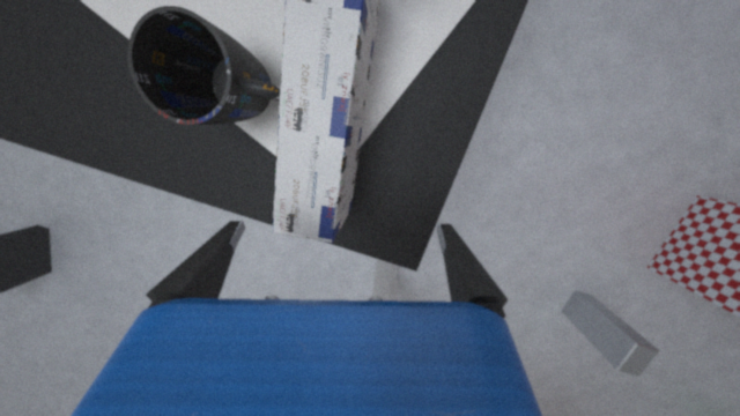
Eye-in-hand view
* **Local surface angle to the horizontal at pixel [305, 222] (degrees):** 0
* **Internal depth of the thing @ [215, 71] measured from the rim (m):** 0.08
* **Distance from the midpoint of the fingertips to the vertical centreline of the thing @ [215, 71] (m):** 0.15
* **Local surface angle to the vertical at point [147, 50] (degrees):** 1
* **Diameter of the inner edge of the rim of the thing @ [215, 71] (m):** 0.07
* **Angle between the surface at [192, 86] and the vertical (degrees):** 7
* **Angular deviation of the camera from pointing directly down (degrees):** 17
